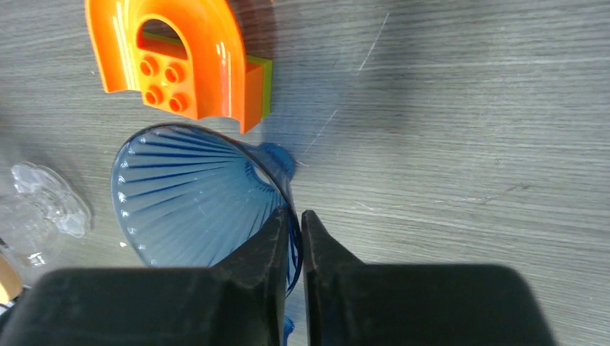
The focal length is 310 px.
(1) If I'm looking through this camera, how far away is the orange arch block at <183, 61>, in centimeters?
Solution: Roughly 15.2cm.
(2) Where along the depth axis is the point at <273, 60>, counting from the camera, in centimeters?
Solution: Roughly 16.7cm.
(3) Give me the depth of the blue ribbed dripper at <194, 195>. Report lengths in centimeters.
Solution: Roughly 16.6cm.
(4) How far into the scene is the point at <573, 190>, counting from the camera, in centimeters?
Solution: Roughly 14.7cm.
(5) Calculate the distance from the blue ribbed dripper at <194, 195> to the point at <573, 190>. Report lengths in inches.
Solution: Roughly 7.4in.
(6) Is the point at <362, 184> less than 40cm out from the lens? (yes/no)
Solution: Yes.
